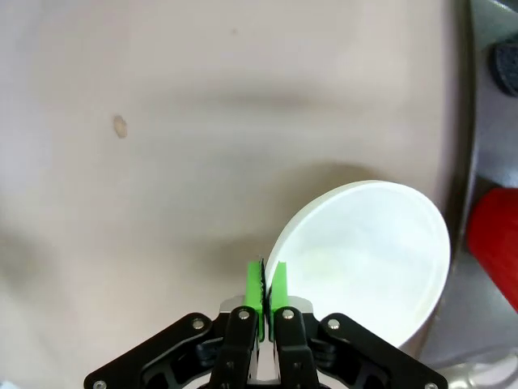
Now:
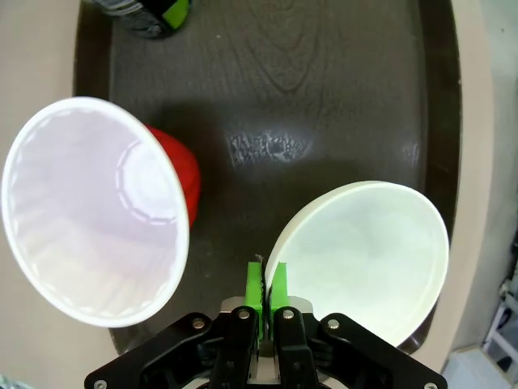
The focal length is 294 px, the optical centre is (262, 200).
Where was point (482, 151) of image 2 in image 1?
out of view
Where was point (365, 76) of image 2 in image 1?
out of view
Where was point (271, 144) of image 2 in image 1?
out of view
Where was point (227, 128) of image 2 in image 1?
out of view
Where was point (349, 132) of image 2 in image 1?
out of view
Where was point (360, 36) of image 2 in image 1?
out of view
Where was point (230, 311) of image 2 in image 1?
on the gripper
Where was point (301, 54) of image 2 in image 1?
out of view
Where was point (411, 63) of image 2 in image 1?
out of view
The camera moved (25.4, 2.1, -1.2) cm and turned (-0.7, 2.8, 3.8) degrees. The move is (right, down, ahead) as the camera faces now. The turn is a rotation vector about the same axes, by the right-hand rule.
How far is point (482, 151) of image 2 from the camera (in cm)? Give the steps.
Match in image 1: out of view, so can't triangulate
Depth by eye: about 21.5 cm
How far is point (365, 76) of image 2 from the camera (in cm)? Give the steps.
Match in image 1: out of view, so can't triangulate
Depth by eye: about 19.4 cm
